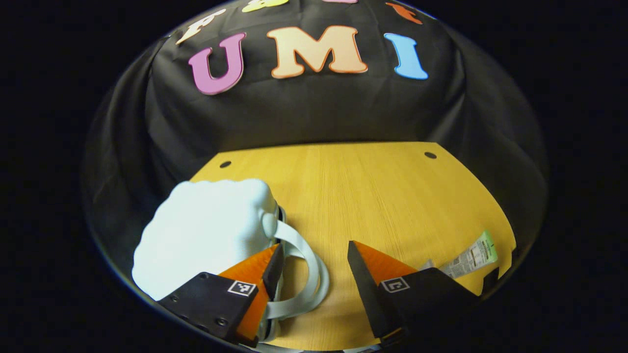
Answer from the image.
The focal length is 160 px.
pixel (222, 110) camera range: 21 in.
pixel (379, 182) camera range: 16 in.
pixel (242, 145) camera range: 26 in.
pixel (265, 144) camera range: 26 in.
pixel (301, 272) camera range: 9 in.
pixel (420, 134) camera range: 23 in.
